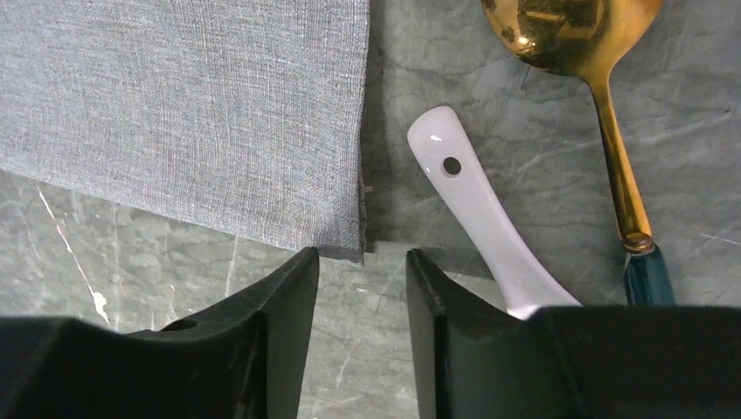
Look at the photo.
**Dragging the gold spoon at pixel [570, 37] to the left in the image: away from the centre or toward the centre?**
toward the centre

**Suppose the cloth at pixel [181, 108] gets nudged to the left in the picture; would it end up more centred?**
no

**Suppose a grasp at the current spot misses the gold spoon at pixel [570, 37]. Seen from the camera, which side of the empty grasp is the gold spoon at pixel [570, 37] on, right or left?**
right

